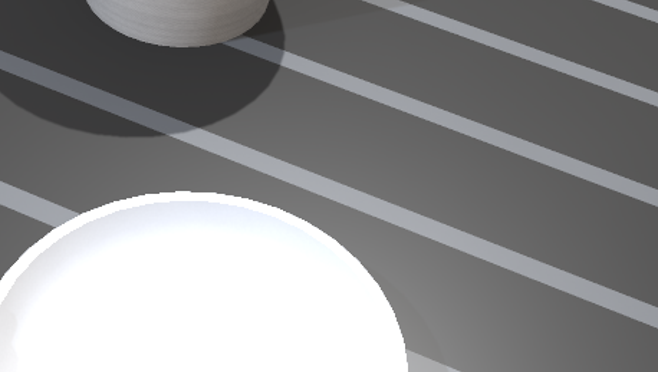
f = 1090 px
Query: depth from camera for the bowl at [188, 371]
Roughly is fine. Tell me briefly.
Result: About 27 cm from the camera.
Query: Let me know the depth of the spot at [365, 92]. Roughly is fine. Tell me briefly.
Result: 35 cm or so.
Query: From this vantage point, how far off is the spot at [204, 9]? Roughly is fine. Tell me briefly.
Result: 34 cm from the camera.
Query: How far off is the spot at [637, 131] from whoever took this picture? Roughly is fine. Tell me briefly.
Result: The depth is 36 cm.
